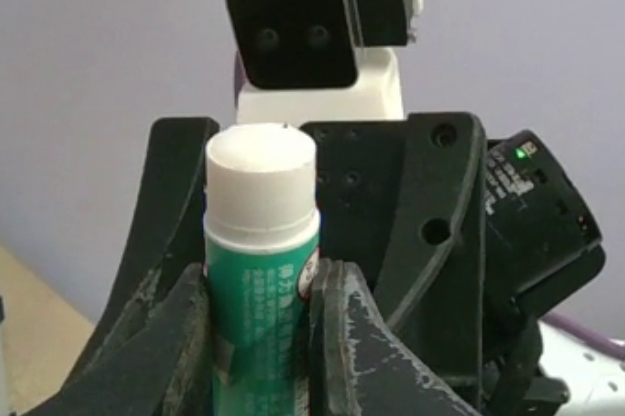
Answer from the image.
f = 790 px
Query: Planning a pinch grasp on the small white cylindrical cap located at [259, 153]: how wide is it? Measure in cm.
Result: I'd put it at 1.7 cm.
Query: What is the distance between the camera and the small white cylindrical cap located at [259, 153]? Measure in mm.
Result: Maybe 122 mm.
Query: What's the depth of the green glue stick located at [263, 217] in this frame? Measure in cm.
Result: Approximately 12.1 cm.
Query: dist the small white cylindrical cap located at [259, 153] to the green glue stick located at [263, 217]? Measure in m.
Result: Around 0.010 m.
